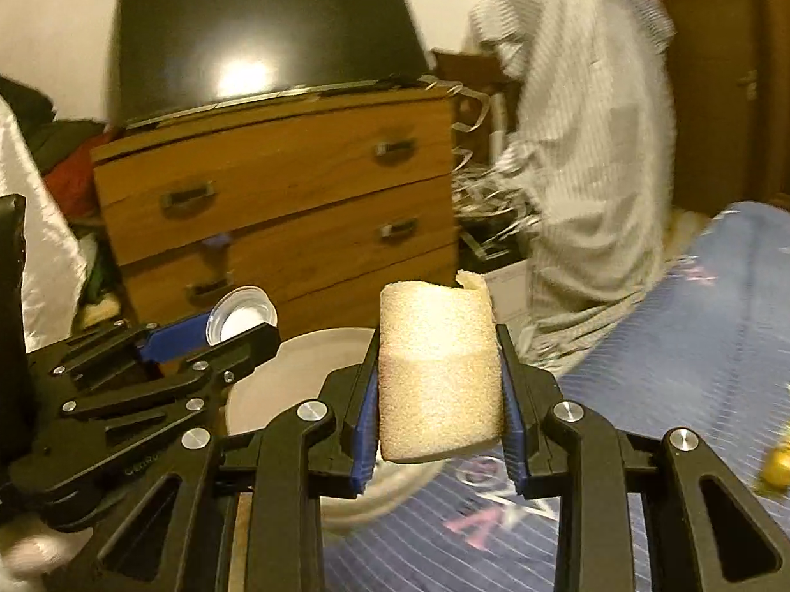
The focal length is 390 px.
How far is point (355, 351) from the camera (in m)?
0.465
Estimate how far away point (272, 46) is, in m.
0.764
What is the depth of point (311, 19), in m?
0.825
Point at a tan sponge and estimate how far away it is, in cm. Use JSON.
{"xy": [436, 377], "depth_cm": 9.0}
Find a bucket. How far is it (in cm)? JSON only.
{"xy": [288, 377], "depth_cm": 42.6}
